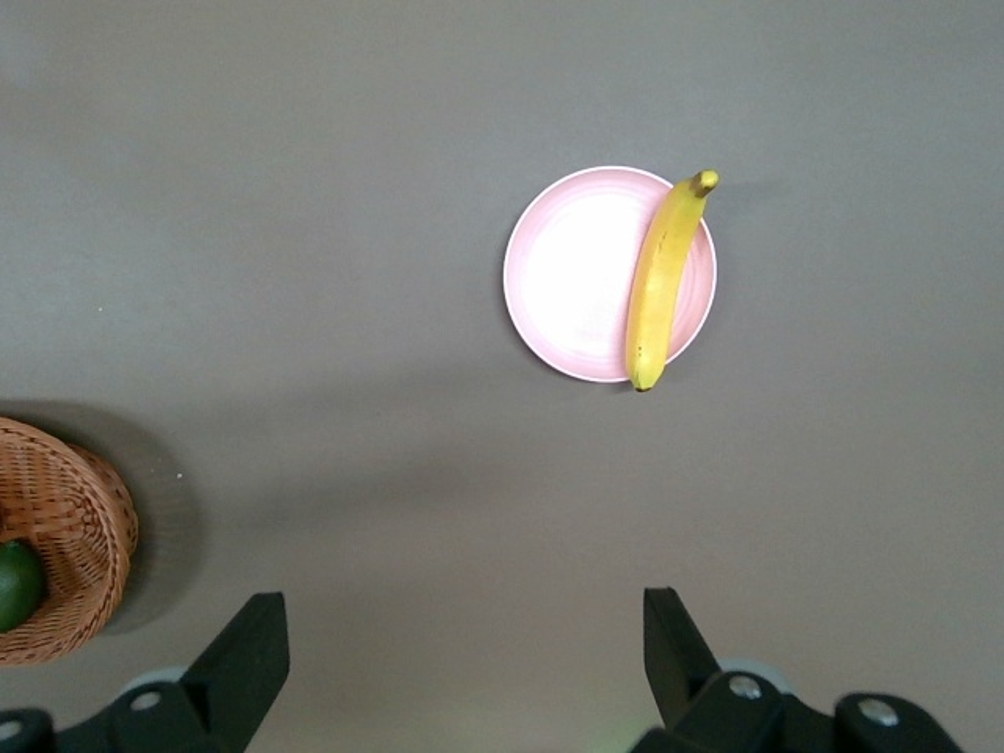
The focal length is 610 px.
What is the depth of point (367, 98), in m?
0.55
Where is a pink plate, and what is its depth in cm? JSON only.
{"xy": [576, 239], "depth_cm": 56.7}
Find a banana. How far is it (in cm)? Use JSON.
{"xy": [681, 210], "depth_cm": 51.3}
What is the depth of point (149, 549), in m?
0.62
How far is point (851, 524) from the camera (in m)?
0.62
